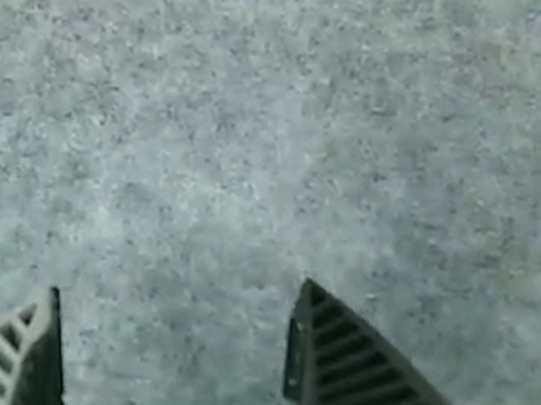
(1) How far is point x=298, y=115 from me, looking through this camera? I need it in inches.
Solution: 8.0
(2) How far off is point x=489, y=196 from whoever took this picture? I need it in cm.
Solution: 20.2
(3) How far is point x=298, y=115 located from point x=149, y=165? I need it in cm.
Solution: 3.9
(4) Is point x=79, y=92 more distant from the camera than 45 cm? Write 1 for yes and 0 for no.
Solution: 0
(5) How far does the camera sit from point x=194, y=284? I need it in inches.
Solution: 7.3
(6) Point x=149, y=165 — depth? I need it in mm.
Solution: 195
